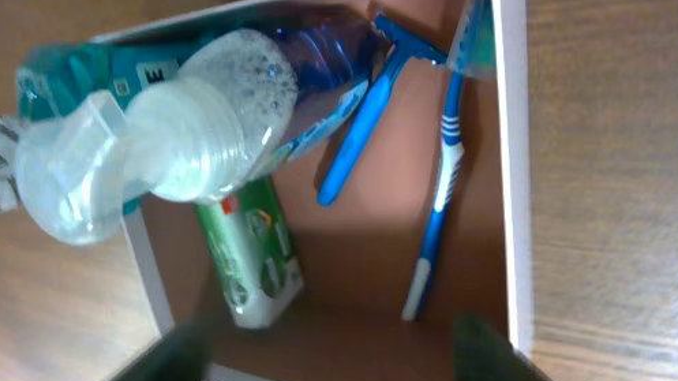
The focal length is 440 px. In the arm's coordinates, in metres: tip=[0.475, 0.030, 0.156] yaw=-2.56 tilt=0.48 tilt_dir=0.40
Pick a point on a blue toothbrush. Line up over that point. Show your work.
Blue toothbrush: at (472, 53)
Going straight down, the gripper lands at: (460, 149)
Error right in the picture: about 0.000 m
Error up in the picture: about 0.048 m
Picture right, in the arm's axes = (cos(yaw), sin(yaw)) = (cos(-2.56), sin(-2.56)) = (-0.836, -0.549)
Picture up, in the arm's axes = (-sin(yaw), cos(yaw)) = (0.549, -0.836)
Move = error right * picture right + error up * picture up = 0.000 * (-0.836, -0.549) + 0.048 * (0.549, -0.836) = (0.026, -0.040) m
Goal = tip + move = (0.475, 0.030) + (0.026, -0.040) = (0.501, -0.010) m
Distance to move = sqrt(0.026^2 + (-0.040)^2) = 0.048 m
Lined up to begin with (within 0.02 m)? 0.048 >= 0.02, so no
